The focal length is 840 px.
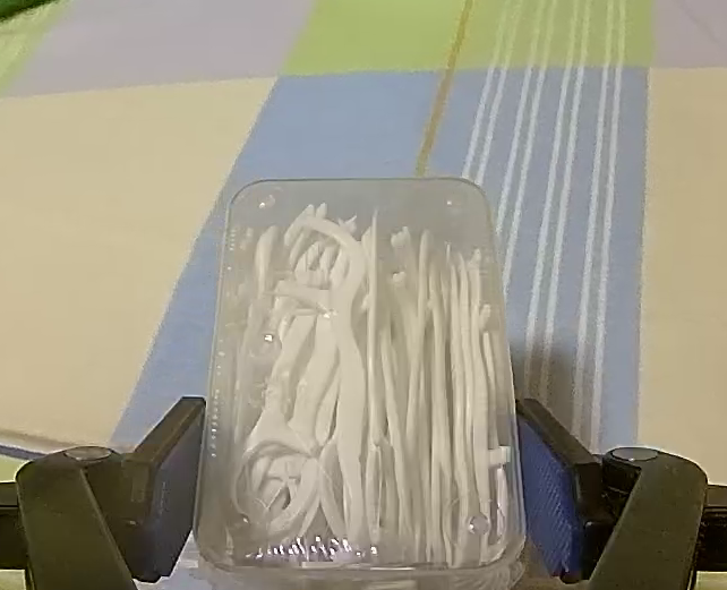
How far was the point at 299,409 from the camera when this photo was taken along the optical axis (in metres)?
0.14

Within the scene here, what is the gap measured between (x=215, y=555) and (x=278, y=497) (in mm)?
13

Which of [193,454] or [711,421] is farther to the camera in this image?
[711,421]

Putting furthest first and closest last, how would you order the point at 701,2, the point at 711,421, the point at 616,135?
1. the point at 701,2
2. the point at 616,135
3. the point at 711,421

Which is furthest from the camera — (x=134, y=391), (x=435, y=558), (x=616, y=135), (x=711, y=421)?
(x=616, y=135)

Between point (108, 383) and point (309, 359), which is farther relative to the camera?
point (108, 383)

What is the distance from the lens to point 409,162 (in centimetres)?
29.1

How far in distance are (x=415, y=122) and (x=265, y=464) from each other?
19.6 cm

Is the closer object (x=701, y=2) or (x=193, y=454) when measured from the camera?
(x=193, y=454)

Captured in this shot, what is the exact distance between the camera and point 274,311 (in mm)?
147

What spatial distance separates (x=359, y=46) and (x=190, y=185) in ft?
0.30

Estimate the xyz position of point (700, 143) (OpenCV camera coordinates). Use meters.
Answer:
(0.114, -0.050, 0.268)

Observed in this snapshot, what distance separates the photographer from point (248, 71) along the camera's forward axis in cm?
34.2

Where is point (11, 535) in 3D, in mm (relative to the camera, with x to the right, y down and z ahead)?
(-40, 28, 88)

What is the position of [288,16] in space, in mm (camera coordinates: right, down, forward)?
(-34, -123, 362)

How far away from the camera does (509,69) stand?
0.31m

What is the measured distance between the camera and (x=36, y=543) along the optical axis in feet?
0.26

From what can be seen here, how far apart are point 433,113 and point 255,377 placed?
186 mm

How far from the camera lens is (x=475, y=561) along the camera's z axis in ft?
0.40

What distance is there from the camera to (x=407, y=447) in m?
0.13

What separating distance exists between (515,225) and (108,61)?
215 mm

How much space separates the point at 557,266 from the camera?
0.25 meters

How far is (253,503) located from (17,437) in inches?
6.04
